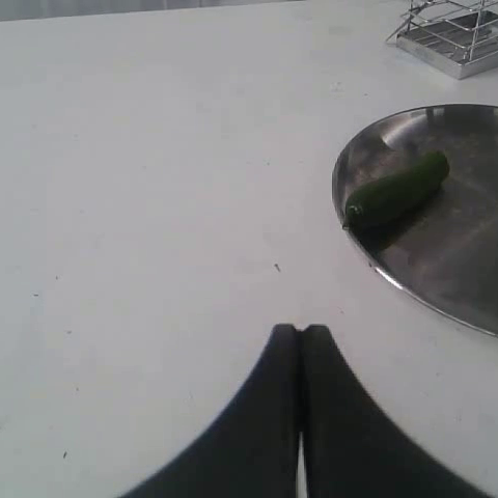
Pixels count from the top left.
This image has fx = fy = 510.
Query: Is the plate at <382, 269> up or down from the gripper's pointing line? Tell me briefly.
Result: It's down.
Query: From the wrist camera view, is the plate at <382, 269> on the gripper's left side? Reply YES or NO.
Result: NO
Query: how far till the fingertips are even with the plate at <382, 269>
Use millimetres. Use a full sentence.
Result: The remaining forward travel before the fingers are even with the plate at <382, 269> is 190 millimetres.
